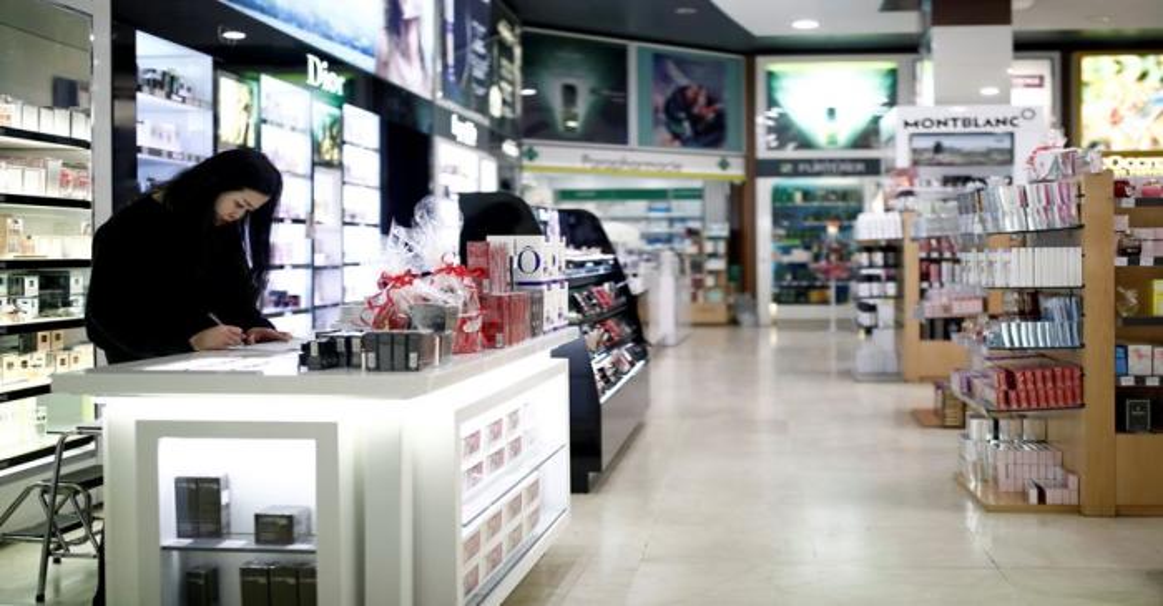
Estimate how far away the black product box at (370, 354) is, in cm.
340.4
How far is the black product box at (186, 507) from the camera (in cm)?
350.4
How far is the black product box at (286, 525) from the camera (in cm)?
348.4
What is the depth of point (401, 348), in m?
3.38
